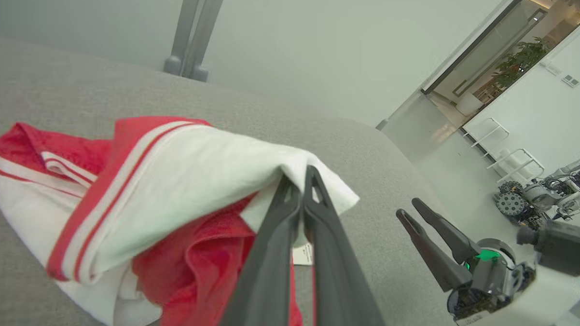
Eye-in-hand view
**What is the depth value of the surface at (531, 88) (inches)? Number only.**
107.4

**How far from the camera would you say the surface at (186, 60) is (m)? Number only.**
0.625

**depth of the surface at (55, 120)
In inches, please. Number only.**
8.5

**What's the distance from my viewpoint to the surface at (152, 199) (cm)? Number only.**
9.6

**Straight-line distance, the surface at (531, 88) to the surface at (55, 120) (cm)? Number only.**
416.8

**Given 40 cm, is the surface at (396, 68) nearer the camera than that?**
no

